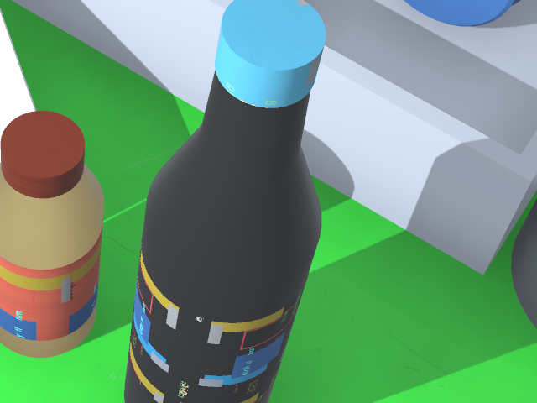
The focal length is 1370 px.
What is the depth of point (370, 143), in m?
0.610
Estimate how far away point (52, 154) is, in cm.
49.1
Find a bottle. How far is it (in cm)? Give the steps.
Position in the image: (232, 221)
Edge pixels: (148, 193), (322, 214)
Size in the image = sqrt((322 - 148)**2 + (214 - 193)**2) = 175 px
True size ~ 5.8 cm
Distance = focal length * true size / size in the image = 1370 * 5.8 / 175 = 45.4 cm
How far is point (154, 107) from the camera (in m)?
0.660
